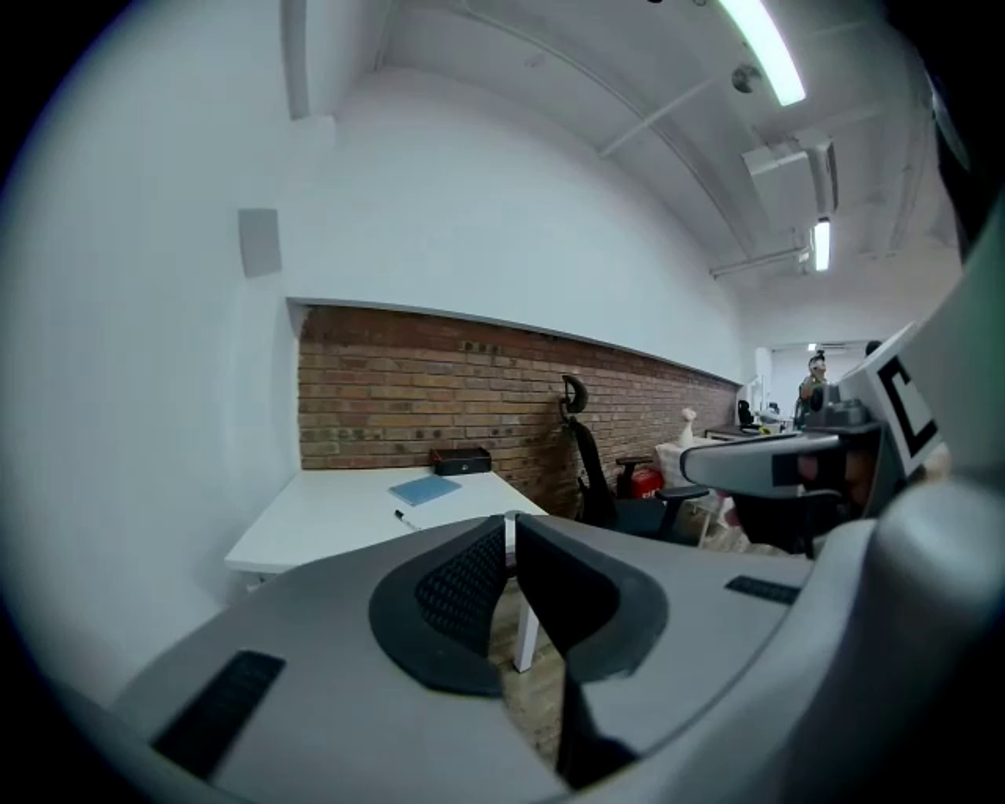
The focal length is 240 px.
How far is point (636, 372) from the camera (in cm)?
170.5
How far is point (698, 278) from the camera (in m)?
2.056
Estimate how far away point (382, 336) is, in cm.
92.3
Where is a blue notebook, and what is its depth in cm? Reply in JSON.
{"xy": [424, 490], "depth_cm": 75.6}
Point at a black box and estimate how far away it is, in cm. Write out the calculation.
Pixel: (448, 462)
Edges: (432, 462), (490, 460)
Size in the image = √((490 - 432)² + (462 - 460)²) = 58 px
Real size ≈ 24.3 cm
Distance from the camera = focal length · real size / size in the image = 240 · 24.3 / 58 = 100.6 cm
